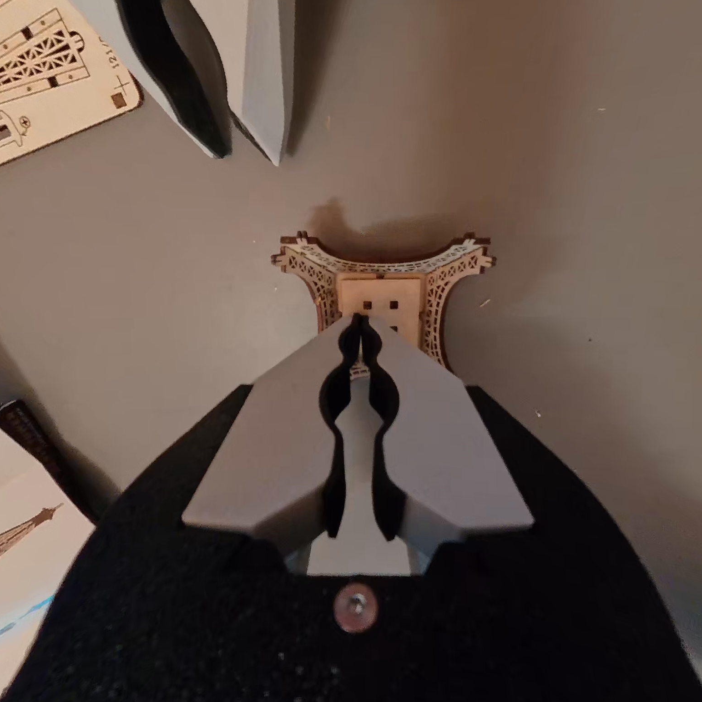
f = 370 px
Q1. How much distance separates the camera from pixel (610, 475)?
A1. 0.192 metres

Q2. How much distance separates the camera from pixel (599, 95)?
A2. 0.131 metres

Q3. How much distance separates the camera from pixel (661, 542)?
A3. 0.208 metres

